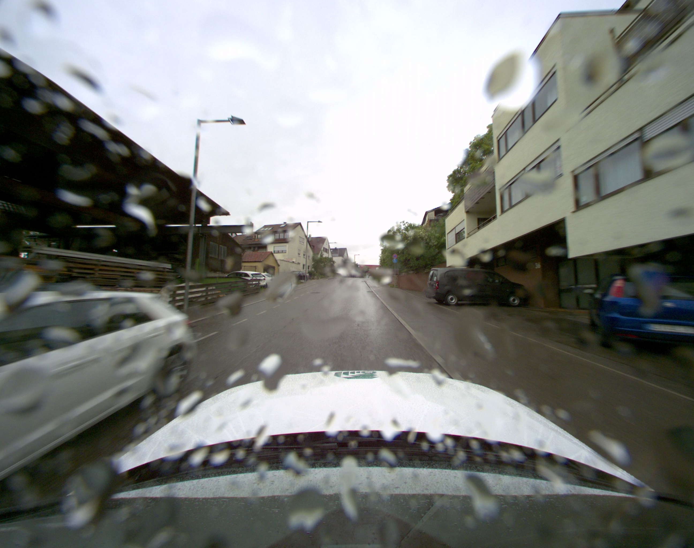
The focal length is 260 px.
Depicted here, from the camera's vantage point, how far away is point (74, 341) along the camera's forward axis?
2.34 m

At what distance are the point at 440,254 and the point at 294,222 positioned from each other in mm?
36318

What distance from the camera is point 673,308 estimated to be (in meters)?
4.41

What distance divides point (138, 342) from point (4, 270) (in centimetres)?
1191

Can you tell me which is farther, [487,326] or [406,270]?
[406,270]

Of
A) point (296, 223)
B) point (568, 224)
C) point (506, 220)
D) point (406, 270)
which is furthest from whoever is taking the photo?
point (296, 223)

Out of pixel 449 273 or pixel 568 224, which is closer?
pixel 568 224

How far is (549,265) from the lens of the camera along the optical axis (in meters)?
12.0

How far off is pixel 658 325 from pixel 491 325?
2.95 meters

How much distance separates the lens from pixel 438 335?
599 centimetres

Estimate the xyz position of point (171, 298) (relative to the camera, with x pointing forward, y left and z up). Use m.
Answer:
(3.67, 2.54, -0.36)

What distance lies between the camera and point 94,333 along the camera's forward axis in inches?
94.2

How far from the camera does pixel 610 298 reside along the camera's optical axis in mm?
4944

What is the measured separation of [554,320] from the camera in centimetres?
765

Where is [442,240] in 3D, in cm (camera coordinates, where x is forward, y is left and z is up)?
(2482, -868, 306)

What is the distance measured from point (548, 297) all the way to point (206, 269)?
23.6 meters

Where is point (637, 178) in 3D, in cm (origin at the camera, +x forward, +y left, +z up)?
(607, -668, 216)

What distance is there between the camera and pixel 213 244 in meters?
22.9

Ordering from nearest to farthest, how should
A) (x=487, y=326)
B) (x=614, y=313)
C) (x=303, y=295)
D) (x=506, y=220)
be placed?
(x=614, y=313)
(x=487, y=326)
(x=506, y=220)
(x=303, y=295)

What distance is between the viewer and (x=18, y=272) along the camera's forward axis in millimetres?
10304

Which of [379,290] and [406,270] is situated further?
[406,270]

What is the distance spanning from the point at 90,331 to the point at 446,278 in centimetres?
1216

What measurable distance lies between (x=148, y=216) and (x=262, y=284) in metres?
10.6
